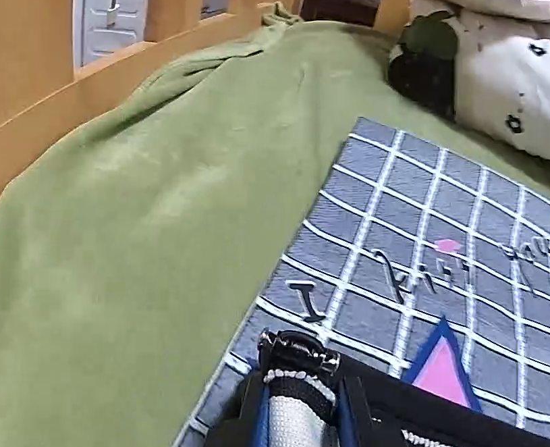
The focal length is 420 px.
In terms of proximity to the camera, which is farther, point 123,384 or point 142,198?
point 142,198

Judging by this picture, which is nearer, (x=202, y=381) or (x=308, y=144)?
(x=202, y=381)

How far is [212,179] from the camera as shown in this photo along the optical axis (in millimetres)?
304

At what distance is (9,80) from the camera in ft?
0.71

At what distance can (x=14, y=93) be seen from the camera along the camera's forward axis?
0.23 metres

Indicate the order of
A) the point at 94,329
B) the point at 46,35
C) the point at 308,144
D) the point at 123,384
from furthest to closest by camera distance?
the point at 308,144 → the point at 46,35 → the point at 94,329 → the point at 123,384

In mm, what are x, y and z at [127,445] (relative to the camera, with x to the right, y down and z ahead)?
(-61, 87, 142)

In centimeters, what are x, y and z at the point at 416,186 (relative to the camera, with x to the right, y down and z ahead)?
(11.4, -3.2, 32.5)

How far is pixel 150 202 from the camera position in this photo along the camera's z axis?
0.27 meters

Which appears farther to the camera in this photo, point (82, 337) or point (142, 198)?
point (142, 198)

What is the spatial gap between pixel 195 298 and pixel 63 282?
0.244 ft

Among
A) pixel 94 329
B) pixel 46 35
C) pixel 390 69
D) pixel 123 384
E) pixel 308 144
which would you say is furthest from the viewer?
pixel 390 69

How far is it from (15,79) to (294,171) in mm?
217

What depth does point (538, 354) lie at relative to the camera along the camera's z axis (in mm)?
219

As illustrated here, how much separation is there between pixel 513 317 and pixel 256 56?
0.49 meters

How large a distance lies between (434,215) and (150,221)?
21.2 cm

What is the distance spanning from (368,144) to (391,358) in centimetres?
19.6

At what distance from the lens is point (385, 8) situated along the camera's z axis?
2.459ft

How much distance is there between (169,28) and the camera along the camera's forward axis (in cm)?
41.5

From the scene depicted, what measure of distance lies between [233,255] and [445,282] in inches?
5.49

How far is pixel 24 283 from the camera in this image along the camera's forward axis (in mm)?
193

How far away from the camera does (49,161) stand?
0.26 m

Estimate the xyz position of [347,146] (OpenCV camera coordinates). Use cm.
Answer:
(6.0, -6.5, 33.9)
